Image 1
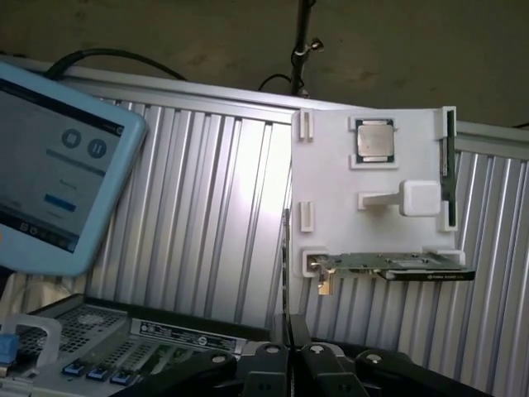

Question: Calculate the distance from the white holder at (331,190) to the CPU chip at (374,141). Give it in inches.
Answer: Approx. 3.1 inches

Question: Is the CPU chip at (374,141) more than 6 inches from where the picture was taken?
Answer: Yep

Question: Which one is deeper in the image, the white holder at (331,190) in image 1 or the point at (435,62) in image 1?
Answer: The point at (435,62) in image 1

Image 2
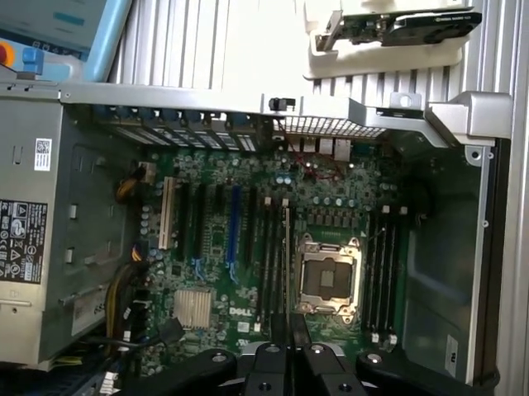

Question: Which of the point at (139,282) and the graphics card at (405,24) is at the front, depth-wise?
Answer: The graphics card at (405,24)

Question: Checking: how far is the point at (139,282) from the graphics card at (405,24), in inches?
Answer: Approx. 16.2 inches

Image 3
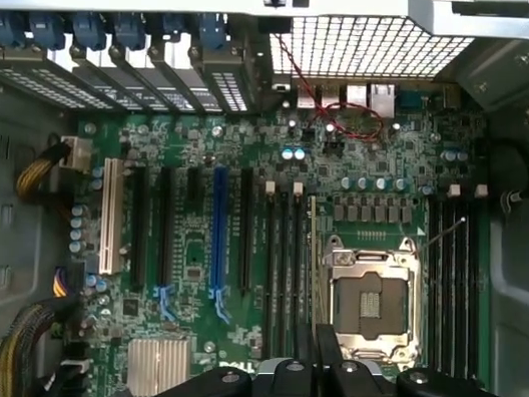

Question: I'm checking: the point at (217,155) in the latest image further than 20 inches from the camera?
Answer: Nope

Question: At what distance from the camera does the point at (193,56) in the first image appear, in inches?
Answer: Approx. 51.3 inches

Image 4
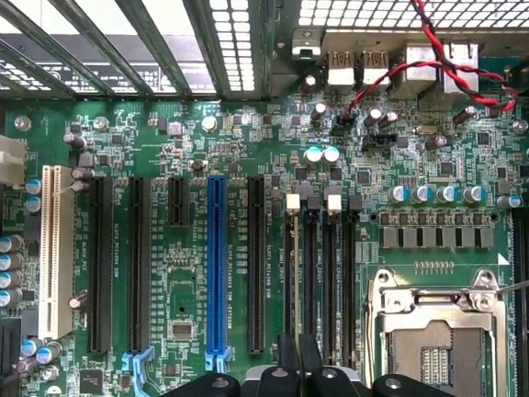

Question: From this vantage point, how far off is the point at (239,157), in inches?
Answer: Approx. 7.8 inches

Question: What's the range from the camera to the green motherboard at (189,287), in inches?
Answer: Approx. 7.5 inches

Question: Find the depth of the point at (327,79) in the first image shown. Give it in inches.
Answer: Approx. 50.4 inches

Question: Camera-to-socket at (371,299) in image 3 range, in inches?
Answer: Approx. 11.7 inches

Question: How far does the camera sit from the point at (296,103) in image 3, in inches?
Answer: Approx. 12.1 inches

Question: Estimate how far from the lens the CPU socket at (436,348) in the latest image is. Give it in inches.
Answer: Approx. 7.4 inches

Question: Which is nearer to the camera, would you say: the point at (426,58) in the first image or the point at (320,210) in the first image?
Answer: The point at (320,210) in the first image

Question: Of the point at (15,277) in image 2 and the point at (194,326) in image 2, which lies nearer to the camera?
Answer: The point at (15,277) in image 2

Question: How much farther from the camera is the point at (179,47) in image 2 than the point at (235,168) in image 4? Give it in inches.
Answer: 8.8 inches

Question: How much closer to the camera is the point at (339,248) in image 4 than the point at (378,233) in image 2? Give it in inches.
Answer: 7.6 inches

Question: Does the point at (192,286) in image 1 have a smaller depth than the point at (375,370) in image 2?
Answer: Nope

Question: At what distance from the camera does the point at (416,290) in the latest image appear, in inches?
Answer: Approx. 7.4 inches

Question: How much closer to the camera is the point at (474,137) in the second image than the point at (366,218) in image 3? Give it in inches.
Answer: 2.3 inches

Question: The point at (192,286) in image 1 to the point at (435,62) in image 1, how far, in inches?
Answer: Approx. 52.5 inches

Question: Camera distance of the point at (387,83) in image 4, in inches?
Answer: Approx. 7.3 inches

